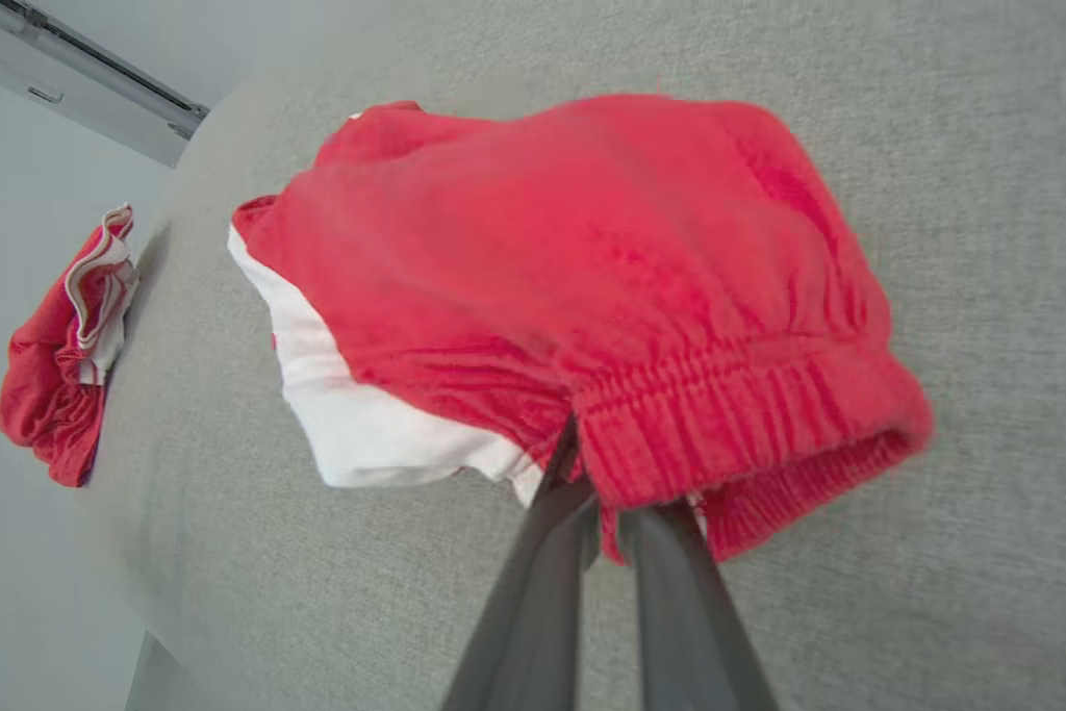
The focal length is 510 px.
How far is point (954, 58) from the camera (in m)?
0.15
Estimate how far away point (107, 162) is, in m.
0.78
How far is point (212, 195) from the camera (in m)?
0.42
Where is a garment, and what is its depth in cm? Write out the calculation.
Pixel: (65, 345)
Edge pixels: (37, 457), (95, 229)
Apparent span = √((95 - 37)² + (457 - 229)²) = 235 px
Actual span ≈ 21.5 cm
Depth = focal length · actual span / apparent span = 510 · 21.5 / 235 = 46.7 cm
